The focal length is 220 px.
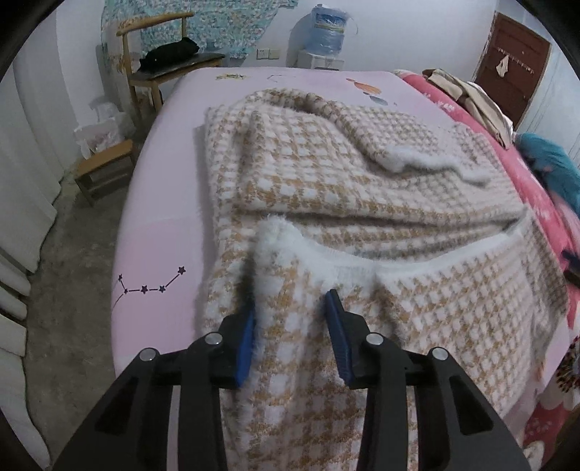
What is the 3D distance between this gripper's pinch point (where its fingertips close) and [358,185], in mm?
89

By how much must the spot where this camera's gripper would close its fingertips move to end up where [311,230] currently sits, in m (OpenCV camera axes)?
(0.013, -0.043, 0.002)

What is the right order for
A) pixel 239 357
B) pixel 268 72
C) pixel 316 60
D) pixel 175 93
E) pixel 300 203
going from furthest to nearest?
pixel 316 60 > pixel 268 72 > pixel 175 93 > pixel 300 203 > pixel 239 357

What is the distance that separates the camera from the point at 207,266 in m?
0.137

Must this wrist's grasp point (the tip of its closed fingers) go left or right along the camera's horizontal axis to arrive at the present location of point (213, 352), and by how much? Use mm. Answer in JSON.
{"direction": "left", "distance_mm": 27}

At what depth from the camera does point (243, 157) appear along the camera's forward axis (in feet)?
0.502

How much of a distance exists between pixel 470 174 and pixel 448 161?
5.8 centimetres

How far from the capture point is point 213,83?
306 millimetres

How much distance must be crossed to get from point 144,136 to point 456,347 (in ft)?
4.663

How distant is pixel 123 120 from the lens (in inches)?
34.14

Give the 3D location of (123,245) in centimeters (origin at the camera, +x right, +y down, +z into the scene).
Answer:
(-13.0, 0.0, 14.1)

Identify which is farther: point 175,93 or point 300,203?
point 175,93

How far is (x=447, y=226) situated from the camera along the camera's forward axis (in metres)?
0.145

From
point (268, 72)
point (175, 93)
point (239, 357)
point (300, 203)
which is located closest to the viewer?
point (239, 357)

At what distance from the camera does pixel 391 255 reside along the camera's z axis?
0.141 meters

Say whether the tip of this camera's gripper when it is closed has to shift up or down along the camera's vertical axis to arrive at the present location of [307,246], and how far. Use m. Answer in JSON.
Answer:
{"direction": "up", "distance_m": 0.034}

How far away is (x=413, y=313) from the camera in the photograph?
0.366 feet

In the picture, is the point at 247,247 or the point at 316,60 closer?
the point at 247,247

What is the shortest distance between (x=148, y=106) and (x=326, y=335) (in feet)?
5.402

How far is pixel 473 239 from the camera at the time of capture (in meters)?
0.149

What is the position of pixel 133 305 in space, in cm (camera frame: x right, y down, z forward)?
(-10.3, 4.0, 11.8)

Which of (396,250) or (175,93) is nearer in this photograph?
(396,250)

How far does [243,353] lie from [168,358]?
3.1 cm

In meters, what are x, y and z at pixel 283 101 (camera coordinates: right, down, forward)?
(-0.007, -0.156, 0.208)

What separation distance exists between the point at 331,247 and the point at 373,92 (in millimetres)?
432

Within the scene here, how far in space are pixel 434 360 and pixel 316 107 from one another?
233 mm

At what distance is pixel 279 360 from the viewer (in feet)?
0.306
